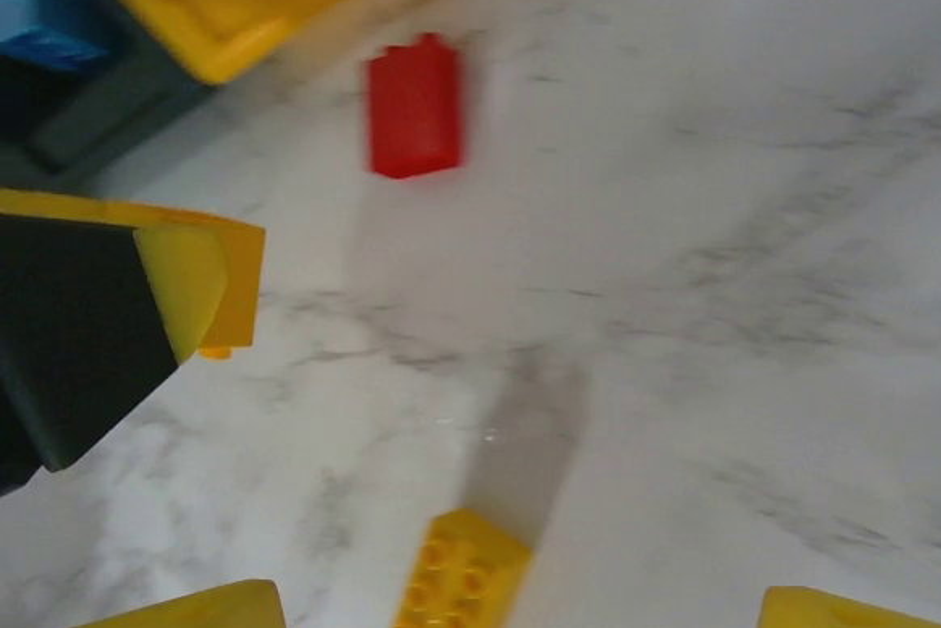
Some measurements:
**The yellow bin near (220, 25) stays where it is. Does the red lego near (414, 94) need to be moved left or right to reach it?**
left

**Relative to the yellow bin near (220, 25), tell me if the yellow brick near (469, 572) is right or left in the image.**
right

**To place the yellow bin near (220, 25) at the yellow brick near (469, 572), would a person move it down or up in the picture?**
down

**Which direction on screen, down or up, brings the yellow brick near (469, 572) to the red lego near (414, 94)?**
up

